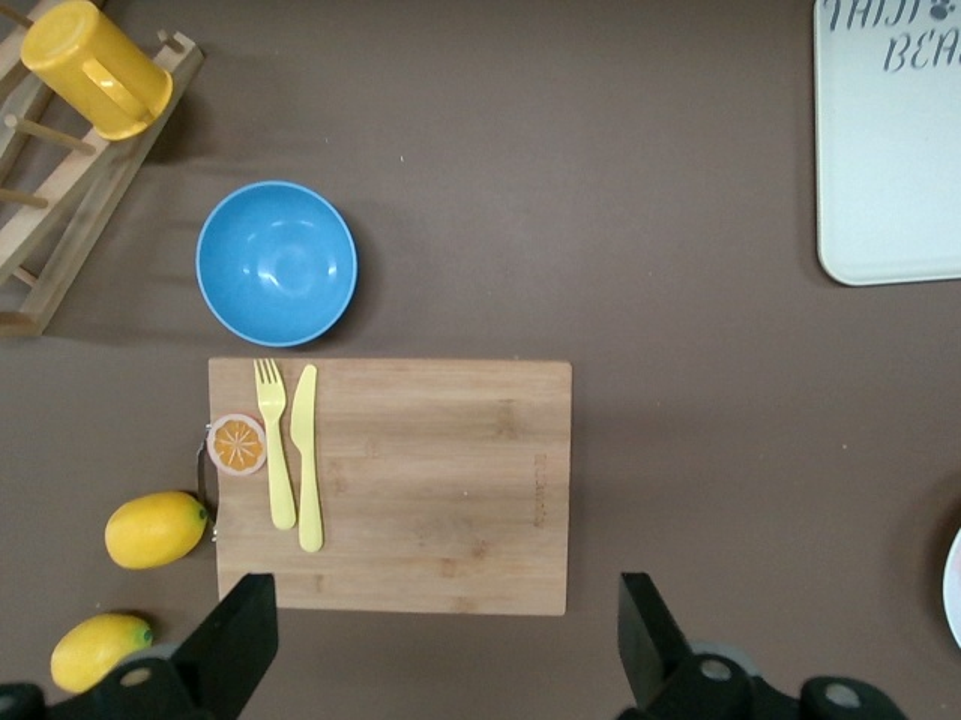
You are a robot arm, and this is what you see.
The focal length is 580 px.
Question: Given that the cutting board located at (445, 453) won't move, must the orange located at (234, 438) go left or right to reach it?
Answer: right

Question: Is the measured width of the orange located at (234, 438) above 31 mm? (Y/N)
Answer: Y

